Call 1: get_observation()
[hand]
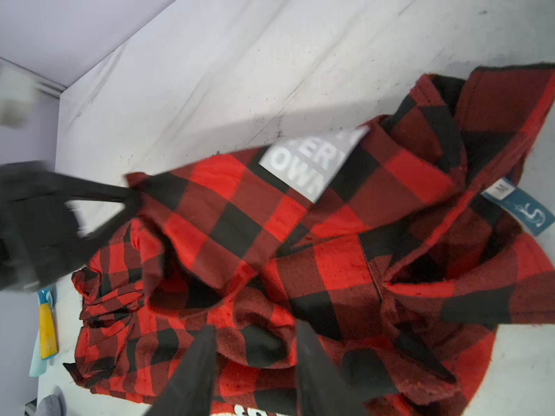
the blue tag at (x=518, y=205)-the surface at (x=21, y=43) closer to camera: The blue tag at (x=518, y=205).
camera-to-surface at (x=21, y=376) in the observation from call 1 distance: 0.468m.
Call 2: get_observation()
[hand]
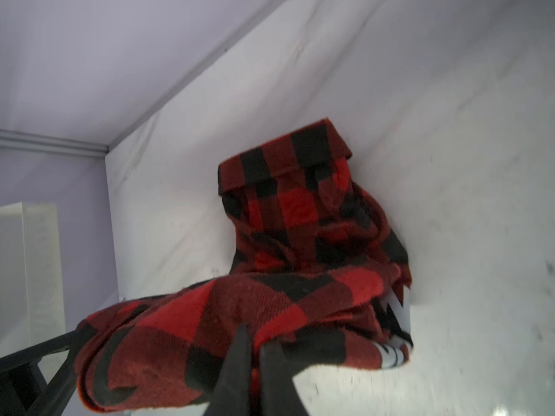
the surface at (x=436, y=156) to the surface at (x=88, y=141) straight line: 0.742m.
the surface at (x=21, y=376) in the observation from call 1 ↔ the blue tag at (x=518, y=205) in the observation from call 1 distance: 0.860m.
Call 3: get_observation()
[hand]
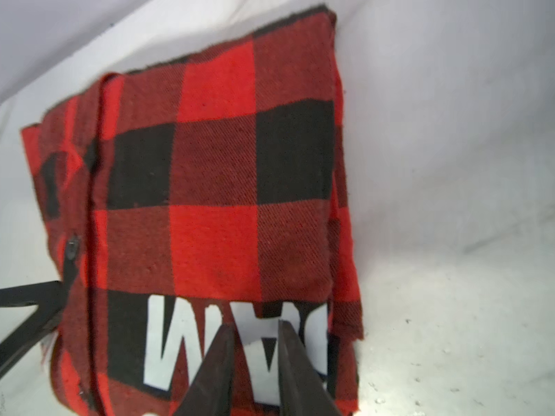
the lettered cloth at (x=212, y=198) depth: 0.103m.
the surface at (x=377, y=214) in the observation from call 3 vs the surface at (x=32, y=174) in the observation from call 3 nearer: The surface at (x=377, y=214) in the observation from call 3.
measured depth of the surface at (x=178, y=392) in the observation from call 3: 0.103m.
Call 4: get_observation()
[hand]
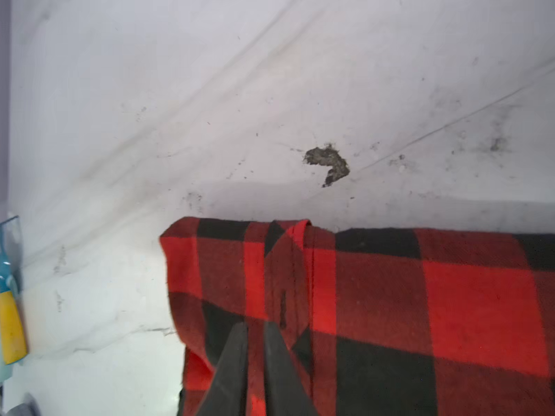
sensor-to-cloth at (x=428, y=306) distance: 0.114m.
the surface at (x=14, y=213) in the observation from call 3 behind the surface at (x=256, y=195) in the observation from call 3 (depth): 0.176m.
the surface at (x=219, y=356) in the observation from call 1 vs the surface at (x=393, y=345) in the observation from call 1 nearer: The surface at (x=393, y=345) in the observation from call 1.
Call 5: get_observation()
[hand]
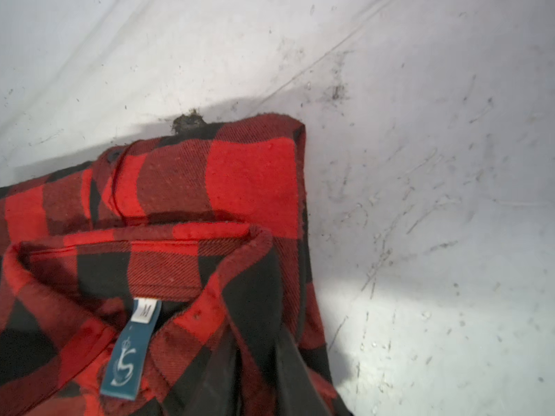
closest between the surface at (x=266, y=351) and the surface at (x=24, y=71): The surface at (x=266, y=351).
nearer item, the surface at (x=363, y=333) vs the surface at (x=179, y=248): The surface at (x=179, y=248).
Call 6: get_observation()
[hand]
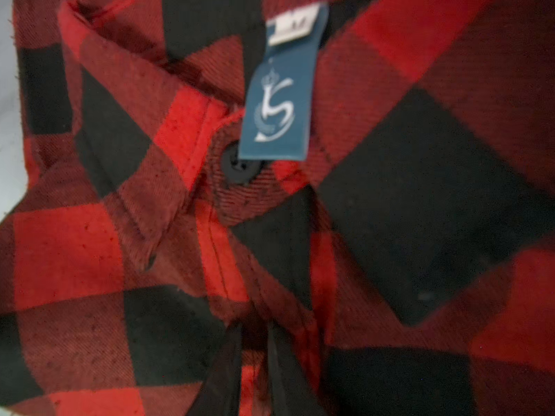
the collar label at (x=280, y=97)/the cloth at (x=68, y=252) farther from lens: The cloth.
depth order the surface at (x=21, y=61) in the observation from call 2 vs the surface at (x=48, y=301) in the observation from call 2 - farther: The surface at (x=48, y=301) in the observation from call 2.
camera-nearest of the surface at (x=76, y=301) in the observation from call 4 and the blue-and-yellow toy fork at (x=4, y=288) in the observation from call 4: The surface at (x=76, y=301) in the observation from call 4.
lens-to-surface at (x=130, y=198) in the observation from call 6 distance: 0.082m.
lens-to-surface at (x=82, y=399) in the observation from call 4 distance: 0.279m.
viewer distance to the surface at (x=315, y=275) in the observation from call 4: 0.129m.
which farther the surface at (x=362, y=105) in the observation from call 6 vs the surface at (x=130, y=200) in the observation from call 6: The surface at (x=130, y=200) in the observation from call 6.
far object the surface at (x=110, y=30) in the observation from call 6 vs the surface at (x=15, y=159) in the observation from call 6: The surface at (x=15, y=159) in the observation from call 6.
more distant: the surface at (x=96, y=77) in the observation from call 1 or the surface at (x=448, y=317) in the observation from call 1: The surface at (x=96, y=77) in the observation from call 1.
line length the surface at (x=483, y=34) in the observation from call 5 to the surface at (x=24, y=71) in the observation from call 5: 0.322m.
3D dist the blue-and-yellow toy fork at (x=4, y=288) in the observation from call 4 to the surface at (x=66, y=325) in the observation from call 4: 0.147m.
